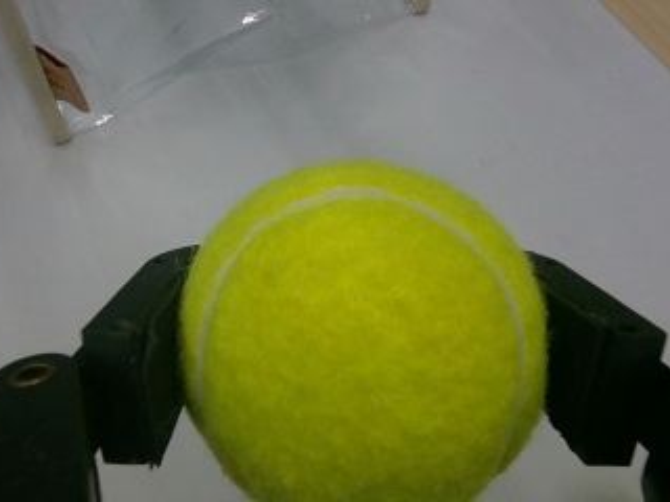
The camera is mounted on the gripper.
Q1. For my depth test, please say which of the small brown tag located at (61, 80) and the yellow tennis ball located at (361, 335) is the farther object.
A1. small brown tag

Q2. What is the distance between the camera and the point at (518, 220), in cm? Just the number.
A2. 24.0

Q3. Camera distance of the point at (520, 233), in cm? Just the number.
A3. 23.8

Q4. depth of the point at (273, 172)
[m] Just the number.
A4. 0.239

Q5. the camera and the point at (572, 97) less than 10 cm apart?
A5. no

